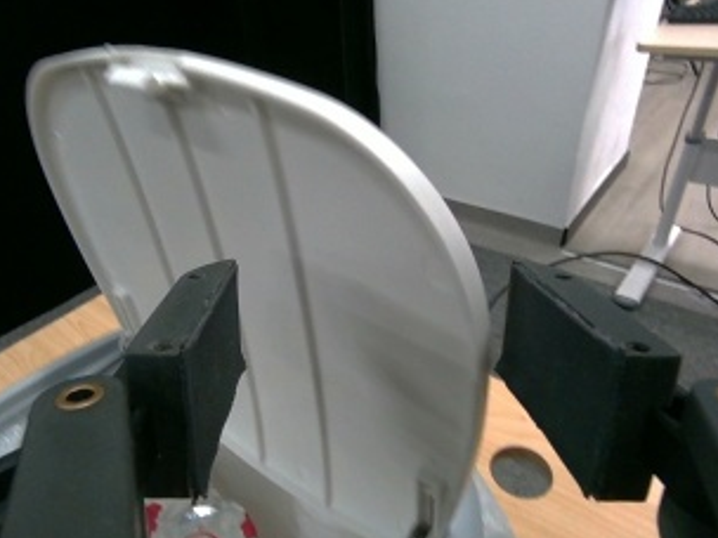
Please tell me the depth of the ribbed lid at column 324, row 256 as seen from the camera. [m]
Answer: 0.115 metres
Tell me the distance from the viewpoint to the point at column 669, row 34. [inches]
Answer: 47.1 inches
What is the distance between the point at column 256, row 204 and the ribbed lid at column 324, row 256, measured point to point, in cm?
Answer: 2.1 centimetres
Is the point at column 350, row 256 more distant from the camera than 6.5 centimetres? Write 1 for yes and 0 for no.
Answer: 1
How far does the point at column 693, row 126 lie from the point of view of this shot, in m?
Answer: 1.480 metres
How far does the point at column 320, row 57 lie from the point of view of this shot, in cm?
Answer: 165.9 centimetres
